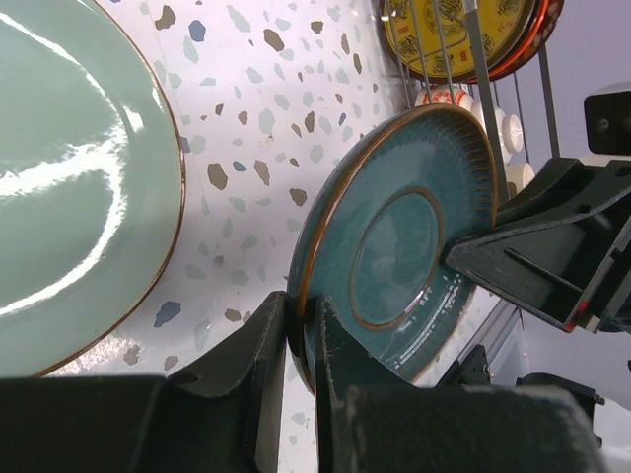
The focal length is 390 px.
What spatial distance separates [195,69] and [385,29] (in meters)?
0.25

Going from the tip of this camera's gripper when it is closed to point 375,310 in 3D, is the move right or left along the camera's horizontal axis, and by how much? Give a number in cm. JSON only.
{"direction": "right", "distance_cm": 3.4}

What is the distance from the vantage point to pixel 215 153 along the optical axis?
0.27m

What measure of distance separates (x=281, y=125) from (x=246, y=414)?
27.2 cm

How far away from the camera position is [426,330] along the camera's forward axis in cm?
21.4

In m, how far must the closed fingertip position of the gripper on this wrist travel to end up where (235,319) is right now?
0.14

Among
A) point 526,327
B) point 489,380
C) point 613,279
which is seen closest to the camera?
point 613,279

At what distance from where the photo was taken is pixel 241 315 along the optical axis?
10.77 inches

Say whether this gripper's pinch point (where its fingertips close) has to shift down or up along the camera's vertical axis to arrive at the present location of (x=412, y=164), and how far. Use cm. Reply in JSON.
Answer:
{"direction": "up", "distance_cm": 5.7}

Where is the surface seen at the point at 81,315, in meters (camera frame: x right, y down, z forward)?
(-0.116, 0.037, 0.184)

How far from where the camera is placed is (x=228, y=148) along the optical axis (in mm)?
272

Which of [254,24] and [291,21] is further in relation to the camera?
[291,21]

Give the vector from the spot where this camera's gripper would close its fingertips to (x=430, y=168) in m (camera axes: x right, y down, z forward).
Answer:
(0.057, -0.057, 0.025)

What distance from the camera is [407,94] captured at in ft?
1.48

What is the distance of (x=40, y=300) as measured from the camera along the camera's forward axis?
18.7 centimetres

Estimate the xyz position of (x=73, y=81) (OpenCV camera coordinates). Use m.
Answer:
(-0.132, -0.084, 0.202)

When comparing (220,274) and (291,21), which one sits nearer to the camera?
(220,274)

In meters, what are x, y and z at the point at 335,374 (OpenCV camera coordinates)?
(0.003, 0.026, 0.074)

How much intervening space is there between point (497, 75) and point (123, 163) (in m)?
0.40

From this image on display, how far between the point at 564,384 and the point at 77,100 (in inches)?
20.55

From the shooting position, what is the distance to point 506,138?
491 mm

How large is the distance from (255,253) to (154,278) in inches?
3.54

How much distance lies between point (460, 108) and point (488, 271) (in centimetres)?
9.3

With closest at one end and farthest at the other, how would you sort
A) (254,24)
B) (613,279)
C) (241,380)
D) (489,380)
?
(241,380), (613,279), (254,24), (489,380)

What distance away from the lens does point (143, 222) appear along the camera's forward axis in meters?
0.21

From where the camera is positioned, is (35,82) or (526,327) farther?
(526,327)

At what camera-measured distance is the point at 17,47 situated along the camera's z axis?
186 mm
